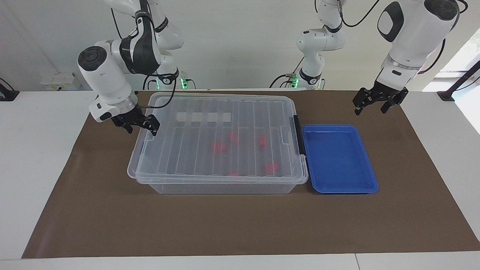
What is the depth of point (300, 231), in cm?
83.4
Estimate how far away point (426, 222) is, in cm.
86.4
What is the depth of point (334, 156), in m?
1.012
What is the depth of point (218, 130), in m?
0.876
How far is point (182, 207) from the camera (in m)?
0.878
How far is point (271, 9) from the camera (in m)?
1.525
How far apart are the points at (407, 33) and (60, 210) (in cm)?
122.3
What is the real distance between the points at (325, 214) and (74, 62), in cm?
91.6
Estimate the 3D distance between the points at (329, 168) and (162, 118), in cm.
71.7
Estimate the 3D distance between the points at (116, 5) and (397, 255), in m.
1.222
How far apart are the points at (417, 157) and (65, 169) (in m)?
1.522
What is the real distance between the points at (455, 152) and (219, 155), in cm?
108.6
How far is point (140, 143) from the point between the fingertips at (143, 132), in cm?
4.2
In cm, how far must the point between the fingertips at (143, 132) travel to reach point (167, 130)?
8.7
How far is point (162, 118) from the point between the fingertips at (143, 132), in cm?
9.7
